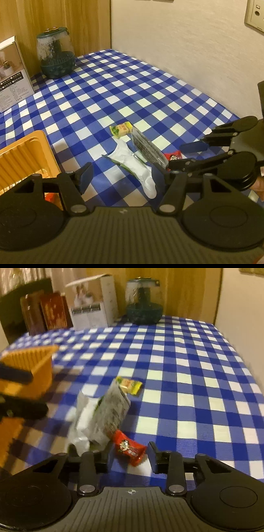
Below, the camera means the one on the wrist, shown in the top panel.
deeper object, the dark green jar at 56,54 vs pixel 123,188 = The dark green jar at 56,54.
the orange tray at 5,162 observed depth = 0.186 m.
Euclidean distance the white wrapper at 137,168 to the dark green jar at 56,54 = 0.404 m.
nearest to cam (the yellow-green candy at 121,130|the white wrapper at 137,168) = The white wrapper.
